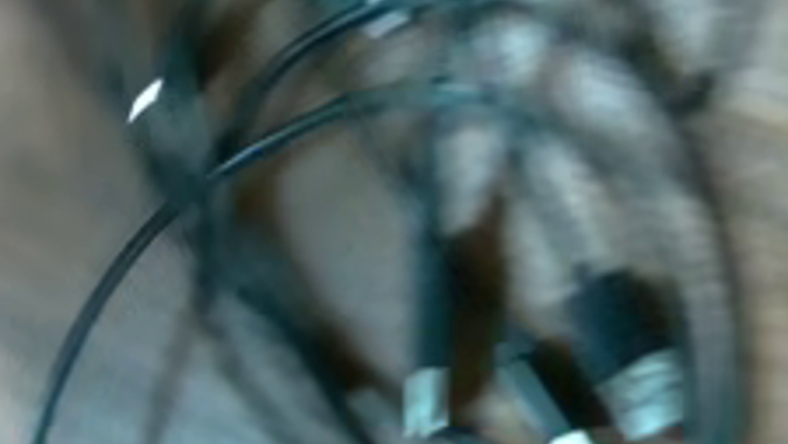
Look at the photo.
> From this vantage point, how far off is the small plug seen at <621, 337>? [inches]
7.9in
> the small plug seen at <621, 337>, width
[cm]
1.7cm
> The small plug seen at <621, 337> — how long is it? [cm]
3.1cm
